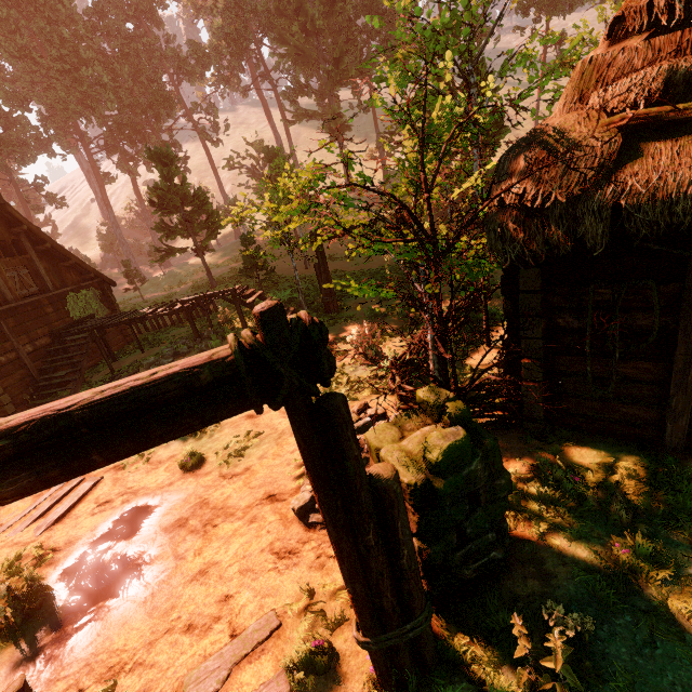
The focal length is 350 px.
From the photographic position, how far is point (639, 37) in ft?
13.3

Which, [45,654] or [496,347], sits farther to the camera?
[496,347]

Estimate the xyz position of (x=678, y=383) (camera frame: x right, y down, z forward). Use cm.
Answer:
(435, 49, 453)

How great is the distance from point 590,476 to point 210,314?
1878 centimetres

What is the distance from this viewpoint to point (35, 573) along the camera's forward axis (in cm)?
487

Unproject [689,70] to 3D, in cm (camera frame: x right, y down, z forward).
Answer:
(354, -284, 357)

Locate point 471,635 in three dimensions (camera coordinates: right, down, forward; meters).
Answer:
(1.27, 2.91, 3.48)

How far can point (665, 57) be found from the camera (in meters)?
3.83

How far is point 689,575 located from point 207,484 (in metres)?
6.75

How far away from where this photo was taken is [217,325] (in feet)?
50.0

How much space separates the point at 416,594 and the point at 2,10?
4607cm

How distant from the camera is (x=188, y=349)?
43.4 ft

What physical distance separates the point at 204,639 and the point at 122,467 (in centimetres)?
494

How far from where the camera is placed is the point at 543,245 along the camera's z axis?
173 inches

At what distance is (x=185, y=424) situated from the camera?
1926 millimetres

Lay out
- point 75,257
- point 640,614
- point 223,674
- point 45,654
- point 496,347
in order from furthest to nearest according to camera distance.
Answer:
point 75,257, point 496,347, point 45,654, point 223,674, point 640,614

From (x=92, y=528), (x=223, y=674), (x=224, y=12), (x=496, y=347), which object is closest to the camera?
(x=223, y=674)

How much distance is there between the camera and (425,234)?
3920mm

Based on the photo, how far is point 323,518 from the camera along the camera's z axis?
2.40 meters

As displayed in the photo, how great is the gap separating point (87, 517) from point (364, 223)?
24.7ft

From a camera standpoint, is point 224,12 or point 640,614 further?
point 224,12

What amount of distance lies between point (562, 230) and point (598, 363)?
2198 mm

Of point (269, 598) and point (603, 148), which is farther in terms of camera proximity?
point (269, 598)
